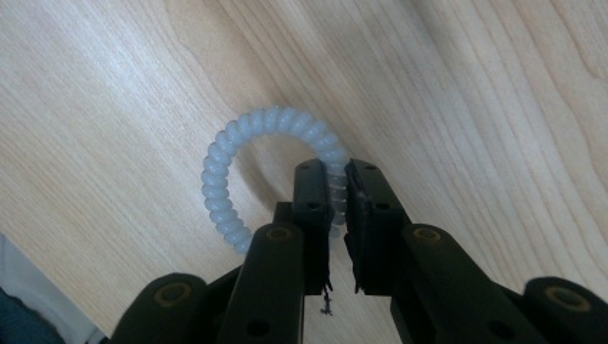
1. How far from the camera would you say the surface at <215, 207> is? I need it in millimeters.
97 mm
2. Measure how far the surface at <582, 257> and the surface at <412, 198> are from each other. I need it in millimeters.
98 mm
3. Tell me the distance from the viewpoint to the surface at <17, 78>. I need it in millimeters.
125 mm
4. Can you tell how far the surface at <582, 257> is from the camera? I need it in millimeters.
159 mm
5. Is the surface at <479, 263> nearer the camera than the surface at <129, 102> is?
no
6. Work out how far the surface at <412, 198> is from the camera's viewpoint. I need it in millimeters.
146 mm
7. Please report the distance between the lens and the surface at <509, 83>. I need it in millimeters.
139 mm
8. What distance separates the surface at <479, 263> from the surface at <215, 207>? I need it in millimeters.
134 mm
